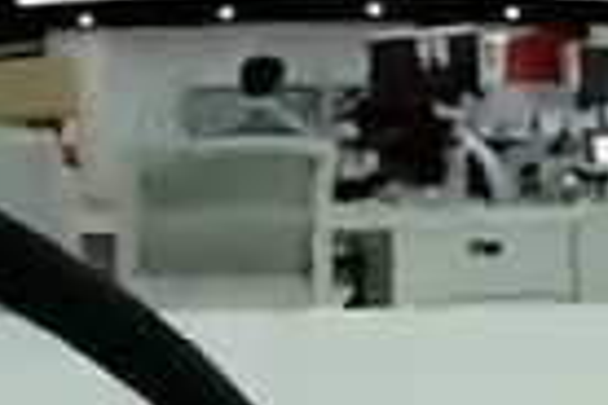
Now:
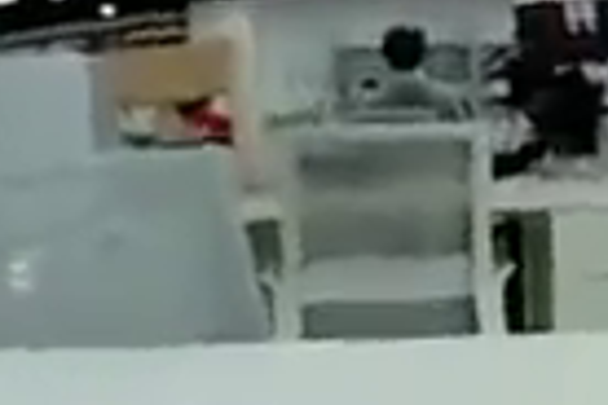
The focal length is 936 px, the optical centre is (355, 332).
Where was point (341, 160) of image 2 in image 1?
[183, 180]
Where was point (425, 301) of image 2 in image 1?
hidden
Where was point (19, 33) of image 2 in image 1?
out of view
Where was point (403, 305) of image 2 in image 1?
hidden
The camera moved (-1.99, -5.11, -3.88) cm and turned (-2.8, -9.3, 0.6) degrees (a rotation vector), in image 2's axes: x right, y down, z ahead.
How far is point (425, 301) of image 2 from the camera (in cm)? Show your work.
Same point in image 1: hidden, so can't triangulate
Depth ≈ 201.9 cm
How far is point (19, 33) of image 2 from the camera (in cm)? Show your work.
Same point in image 1: out of view, so can't triangulate
Depth ≈ 492.4 cm
